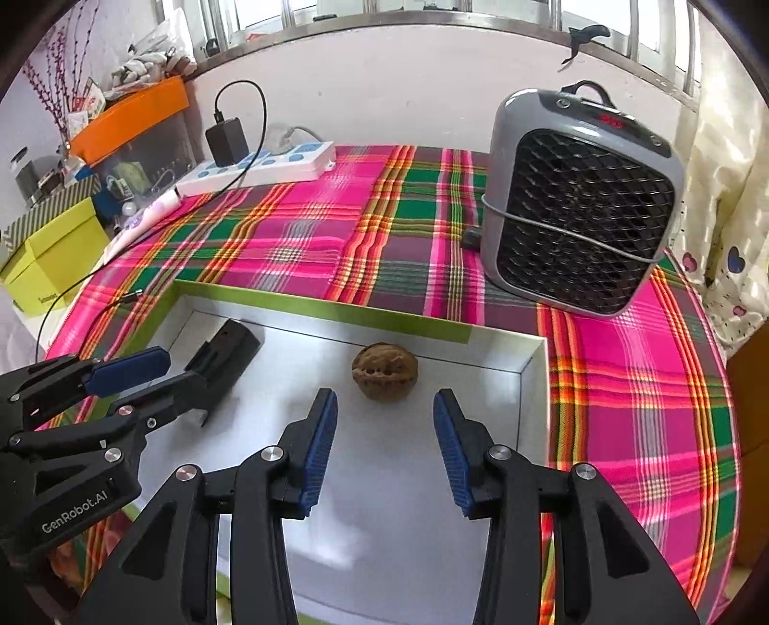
Should a gripper that must stay clear of the walnut avoid moving right from the grey heater, as seen by the camera? No.
After rotating the photo 90 degrees clockwise, is the walnut higher or lower than the grey heater? Higher.
